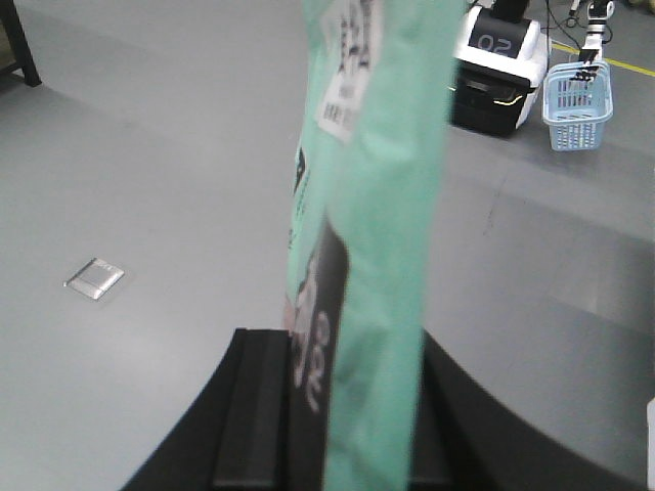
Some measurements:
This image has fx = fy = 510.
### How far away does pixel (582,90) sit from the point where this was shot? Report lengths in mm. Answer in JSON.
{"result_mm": 1953}

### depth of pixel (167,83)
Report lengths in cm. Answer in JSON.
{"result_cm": 220.6}

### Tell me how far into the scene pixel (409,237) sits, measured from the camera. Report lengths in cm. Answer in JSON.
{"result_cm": 7.3}

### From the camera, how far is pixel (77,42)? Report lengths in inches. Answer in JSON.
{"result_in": 94.1}

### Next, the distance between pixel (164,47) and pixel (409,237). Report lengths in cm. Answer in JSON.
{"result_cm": 263.6}

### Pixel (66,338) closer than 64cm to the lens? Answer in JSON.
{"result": false}

